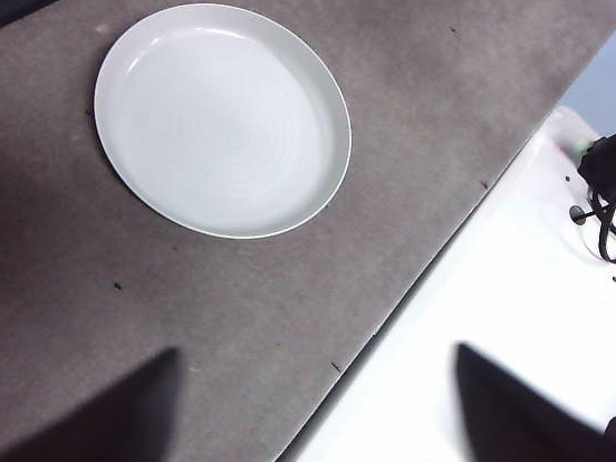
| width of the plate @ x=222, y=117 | 7.4 inches. |
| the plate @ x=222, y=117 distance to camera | 15.0 inches. |
